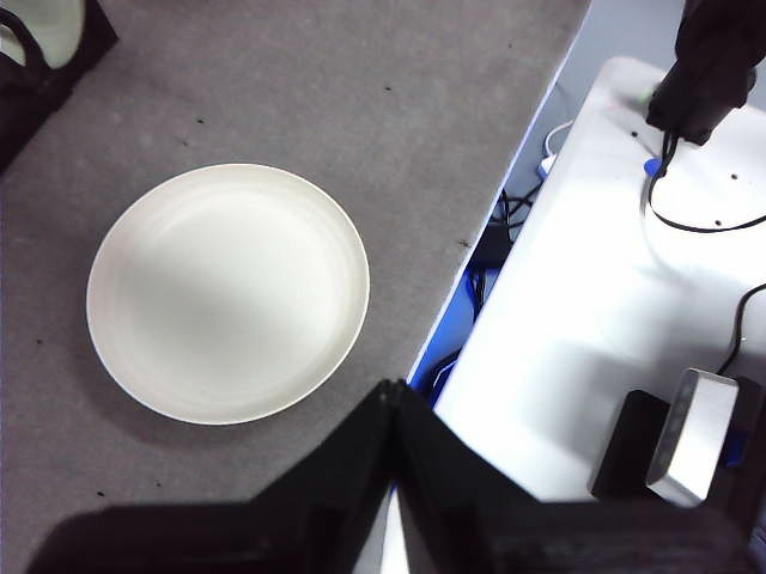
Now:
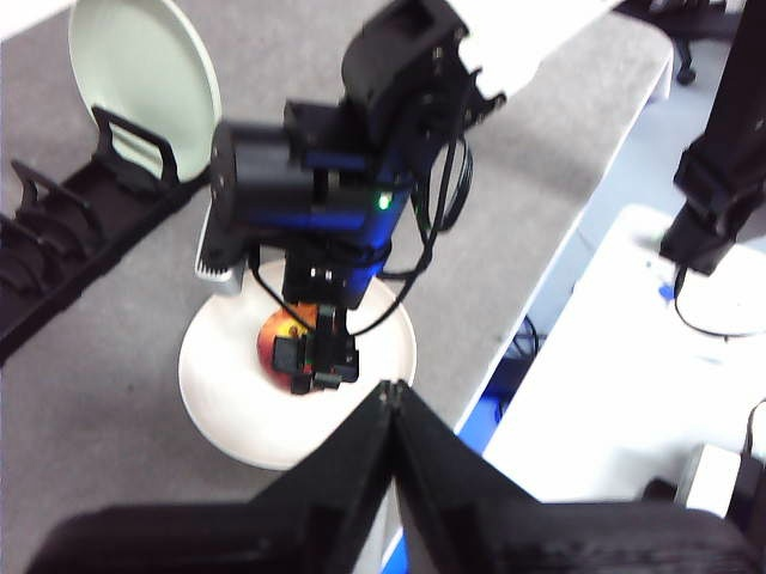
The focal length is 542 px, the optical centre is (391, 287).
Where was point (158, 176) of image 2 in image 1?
[21, 65]
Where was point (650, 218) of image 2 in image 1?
[637, 74]
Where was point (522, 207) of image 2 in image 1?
[487, 70]
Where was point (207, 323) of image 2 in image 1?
[114, 258]
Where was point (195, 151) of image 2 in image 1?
[60, 27]
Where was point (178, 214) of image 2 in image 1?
[58, 113]
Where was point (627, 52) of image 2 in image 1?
out of view
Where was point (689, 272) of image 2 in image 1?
[680, 143]
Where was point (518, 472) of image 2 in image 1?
[490, 394]
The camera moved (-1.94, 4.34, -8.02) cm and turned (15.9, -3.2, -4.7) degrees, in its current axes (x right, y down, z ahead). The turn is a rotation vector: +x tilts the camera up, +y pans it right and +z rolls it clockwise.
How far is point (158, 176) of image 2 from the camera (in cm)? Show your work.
Match in image 1: (21, 65)
Lens distortion: small
Corrected for the turn = (21, 65) rotated by (-15.9, 3.2, 4.7) degrees = (100, 206)
Parallax in x = 100 - 158 = -58 px
Pixels from centre = 100 - 391 = -291 px
Depth = (focal length · move right - pixels from centre · move ahead) / parallax = (542 · (-1.94) - (-291) · (-8.02)) / (-58) = (-1051.48 - 2333.82) / (-58) = -3385.3 / (-58) = 58.4 cm
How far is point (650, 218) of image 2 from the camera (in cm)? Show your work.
Match in image 1: (637, 74)
Lens distortion: small
Corrected for the turn = (637, 74) rotated by (-15.9, 3.2, 4.7) degrees = (668, 252)
Parallax in y = 252 - 218 = 34 px
Pixels from centre = 252 - 287 = -35 px
Depth = (focal length · move down - pixels from centre · move ahead) / parallax = (542 · 4.34 - (-35) · (-8.02)) / 34 = (2352.28 - 280.7) / 34 = 2071.58 / 34 = 60.9 cm
